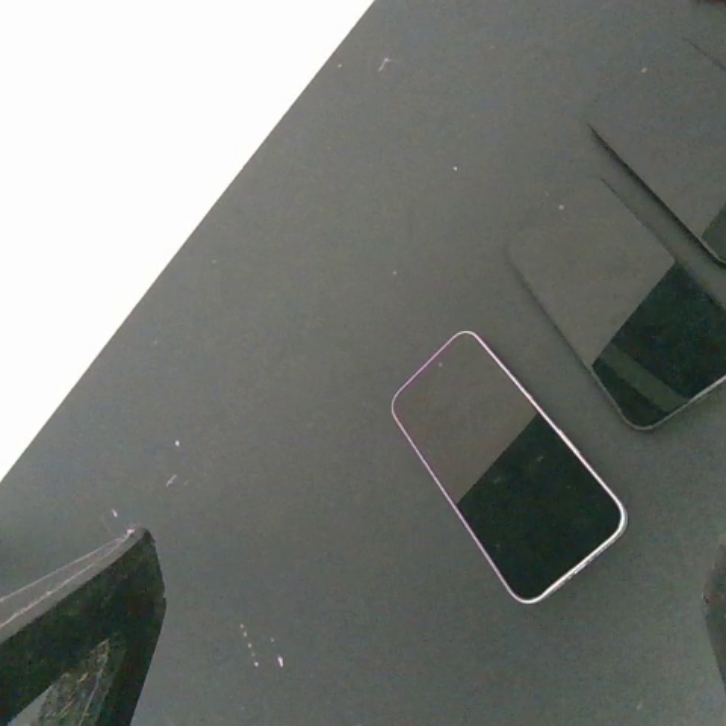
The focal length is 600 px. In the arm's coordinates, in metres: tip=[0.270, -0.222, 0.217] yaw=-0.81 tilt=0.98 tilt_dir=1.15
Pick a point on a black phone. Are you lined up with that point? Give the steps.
Black phone: at (534, 505)
Where the gripper would land if lowered straight down: (671, 616)
Gap right in the picture ≈ -0.058 m
Gap up in the picture ≈ 0.054 m
Picture right, in the arm's axes = (cos(yaw), sin(yaw)) = (cos(-0.81), sin(-0.81)) = (0.689, -0.724)
Picture up, in the arm's axes = (-sin(yaw), cos(yaw)) = (0.724, 0.689)
Move = gap right × picture right + gap up × picture up = -0.058 × (0.689, -0.724) + 0.054 × (0.724, 0.689) = (-0.001, 0.079) m
Goal = tip + move = (0.270, -0.222) + (-0.001, 0.079) = (0.269, -0.143) m
Distance to move = √((-0.001)² + 0.079²) = 0.079 m
Lined up (within 0.02 m)? 0.079 ≥ 0.02, so no
